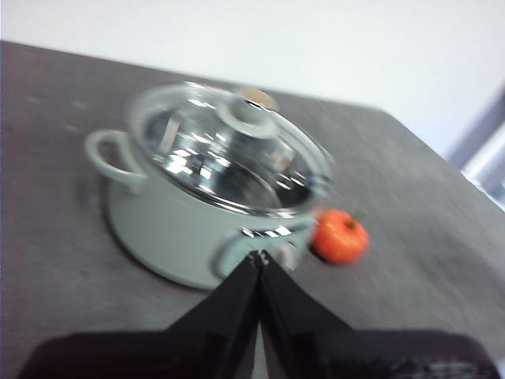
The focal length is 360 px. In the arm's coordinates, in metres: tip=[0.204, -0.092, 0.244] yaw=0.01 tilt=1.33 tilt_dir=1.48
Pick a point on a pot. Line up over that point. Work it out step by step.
Pot: at (182, 229)
Spot straight below the gripper: below the image
Error right in the image ≈ -0.022 m
Error up in the image ≈ 0.162 m
Image right, in the arm's axes = (cos(yaw), sin(yaw)) = (cos(0.01), sin(0.01)) = (1.000, 0.010)
Image up, in the arm's axes = (-sin(yaw), cos(yaw)) = (-0.010, 1.000)
Move = error right × image right + error up × image up = -0.022 × (1.000, 0.010) + 0.162 × (-0.010, 1.000) = (-0.024, 0.162) m
Target = tip + move = (0.204, -0.092) + (-0.024, 0.162) = (0.180, 0.070) m
Distance to move = √((-0.024)² + 0.162²) = 0.164 m
Already lined up (within 0.02 m)? 0.164 ≥ 0.02, so no
